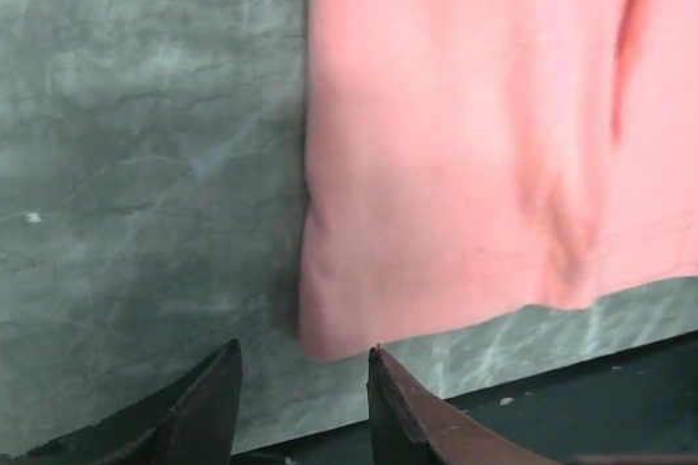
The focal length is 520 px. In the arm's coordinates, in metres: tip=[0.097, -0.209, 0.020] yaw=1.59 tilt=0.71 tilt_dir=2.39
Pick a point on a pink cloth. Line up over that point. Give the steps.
Pink cloth: at (528, 140)
Spot straight below the gripper: (283, 339)
Gap right in the picture: about 0.082 m
Gap up in the picture: about 0.056 m
Picture right, in the arm's axes = (cos(yaw), sin(yaw)) = (cos(1.59), sin(1.59)) = (-0.019, 1.000)
Picture up, in the arm's axes = (-sin(yaw), cos(yaw)) = (-1.000, -0.019)
Move = gap right * picture right + gap up * picture up = 0.082 * (-0.019, 1.000) + 0.056 * (-1.000, -0.019) = (-0.058, 0.081) m
New position = tip + move = (0.097, -0.209) + (-0.058, 0.081) = (0.039, -0.128) m
Length of the move = sqrt((-0.058)^2 + 0.081^2) = 0.100 m
Already lined up (within 0.02 m)? 0.100 >= 0.02, so no
